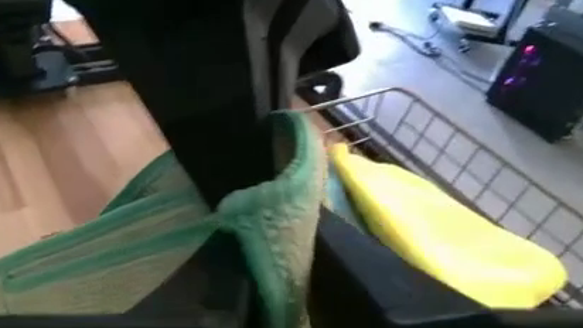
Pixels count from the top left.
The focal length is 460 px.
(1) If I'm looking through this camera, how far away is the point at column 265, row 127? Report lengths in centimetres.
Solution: 12
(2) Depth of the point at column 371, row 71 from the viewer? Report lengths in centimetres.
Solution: 294
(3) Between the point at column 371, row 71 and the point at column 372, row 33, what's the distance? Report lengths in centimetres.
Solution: 65
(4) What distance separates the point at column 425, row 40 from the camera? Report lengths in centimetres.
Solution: 360
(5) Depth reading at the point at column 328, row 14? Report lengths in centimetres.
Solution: 16
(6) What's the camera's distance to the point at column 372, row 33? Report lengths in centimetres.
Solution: 346
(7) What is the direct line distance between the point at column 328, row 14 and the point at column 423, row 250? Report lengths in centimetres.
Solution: 26
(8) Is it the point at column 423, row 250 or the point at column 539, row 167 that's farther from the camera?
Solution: point at column 539, row 167
